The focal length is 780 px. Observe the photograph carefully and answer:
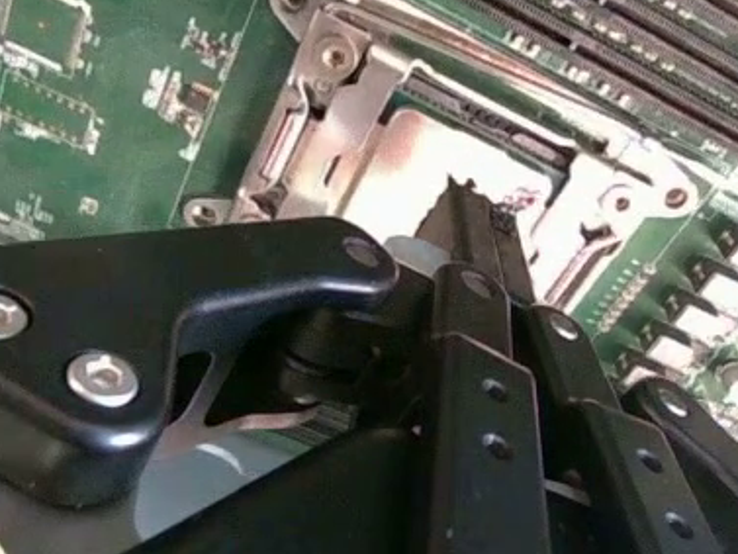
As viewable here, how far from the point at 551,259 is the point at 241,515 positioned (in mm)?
122

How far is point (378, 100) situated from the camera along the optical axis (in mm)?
160

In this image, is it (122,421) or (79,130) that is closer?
(122,421)

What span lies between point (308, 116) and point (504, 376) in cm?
9.0

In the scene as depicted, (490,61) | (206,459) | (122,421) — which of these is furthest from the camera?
(206,459)

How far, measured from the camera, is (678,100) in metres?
0.158

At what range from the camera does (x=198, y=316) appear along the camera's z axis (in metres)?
0.088

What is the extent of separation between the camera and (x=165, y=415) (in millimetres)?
74

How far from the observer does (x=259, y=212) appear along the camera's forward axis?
0.178 meters

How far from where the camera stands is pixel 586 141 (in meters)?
0.167

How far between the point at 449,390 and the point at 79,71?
12.4 centimetres

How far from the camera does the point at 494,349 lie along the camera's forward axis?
0.104 metres

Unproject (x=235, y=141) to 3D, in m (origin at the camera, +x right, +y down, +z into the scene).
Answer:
(-0.030, -0.030, 0.176)

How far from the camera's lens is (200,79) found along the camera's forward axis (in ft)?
0.554

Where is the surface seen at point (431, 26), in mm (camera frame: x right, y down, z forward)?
(13, -51, 156)

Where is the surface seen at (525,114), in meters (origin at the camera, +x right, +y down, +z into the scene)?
(0.034, -0.035, 0.165)

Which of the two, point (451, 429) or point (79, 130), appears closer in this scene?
point (451, 429)

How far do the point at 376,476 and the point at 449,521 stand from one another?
0.013 metres

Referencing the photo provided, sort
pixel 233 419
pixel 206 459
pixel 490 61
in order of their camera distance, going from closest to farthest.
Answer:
pixel 233 419
pixel 490 61
pixel 206 459

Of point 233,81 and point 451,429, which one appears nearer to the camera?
point 451,429

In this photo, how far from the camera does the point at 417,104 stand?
16.2 cm

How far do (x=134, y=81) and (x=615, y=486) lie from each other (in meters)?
0.134

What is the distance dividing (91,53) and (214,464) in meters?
0.114
